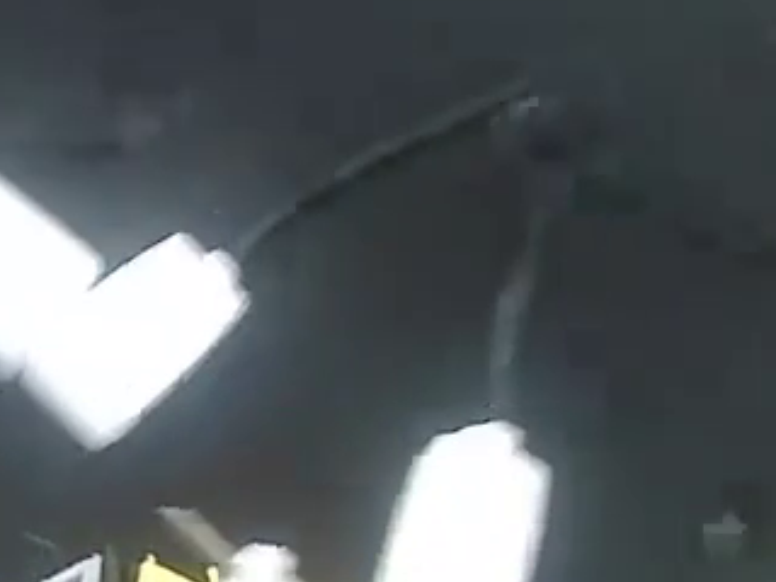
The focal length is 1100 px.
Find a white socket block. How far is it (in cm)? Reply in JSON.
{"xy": [454, 573], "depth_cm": 27.6}
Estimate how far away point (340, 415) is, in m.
0.306
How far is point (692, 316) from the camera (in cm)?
34.9
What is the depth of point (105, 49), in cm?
33.7
